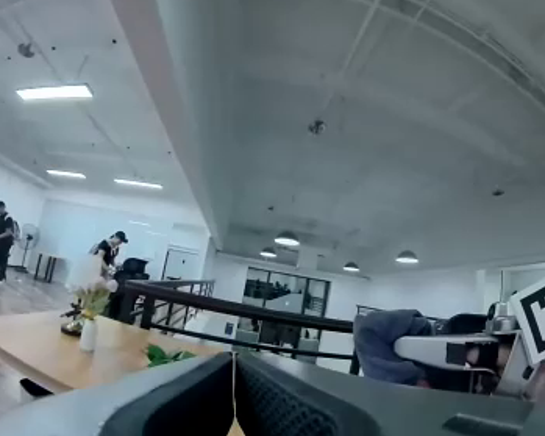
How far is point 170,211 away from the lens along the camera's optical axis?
5569 mm

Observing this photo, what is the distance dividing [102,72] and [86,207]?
3.697 meters

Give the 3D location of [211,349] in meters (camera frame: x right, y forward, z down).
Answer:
(-0.304, 1.104, 0.697)

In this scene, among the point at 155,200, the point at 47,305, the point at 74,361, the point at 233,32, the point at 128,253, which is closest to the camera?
the point at 74,361

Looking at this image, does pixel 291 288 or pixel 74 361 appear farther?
pixel 291 288

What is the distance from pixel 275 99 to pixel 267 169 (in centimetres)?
178.1

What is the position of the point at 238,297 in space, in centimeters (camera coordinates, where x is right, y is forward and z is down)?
(-94.8, 648.6, 229.8)

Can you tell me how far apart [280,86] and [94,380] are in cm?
319.1

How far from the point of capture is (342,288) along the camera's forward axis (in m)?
7.182

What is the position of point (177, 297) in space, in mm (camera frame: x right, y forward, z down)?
(-548, 1249, 468)

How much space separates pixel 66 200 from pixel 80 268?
5.892 m

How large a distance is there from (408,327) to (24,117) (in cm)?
623.6

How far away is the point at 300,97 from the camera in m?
2.921

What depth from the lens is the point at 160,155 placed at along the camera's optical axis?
15.176 ft

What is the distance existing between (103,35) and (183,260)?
475.0 centimetres

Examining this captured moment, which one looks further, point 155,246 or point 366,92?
point 155,246

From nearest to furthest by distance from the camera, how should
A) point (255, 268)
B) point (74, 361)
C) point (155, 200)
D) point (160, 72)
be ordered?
1. point (74, 361)
2. point (160, 72)
3. point (155, 200)
4. point (255, 268)

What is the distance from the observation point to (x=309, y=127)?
2.458 meters

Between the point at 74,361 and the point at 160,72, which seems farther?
the point at 160,72

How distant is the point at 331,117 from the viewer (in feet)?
10.428

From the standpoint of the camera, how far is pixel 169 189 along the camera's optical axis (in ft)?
18.414

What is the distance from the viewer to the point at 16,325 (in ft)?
1.774

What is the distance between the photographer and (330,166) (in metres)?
4.273
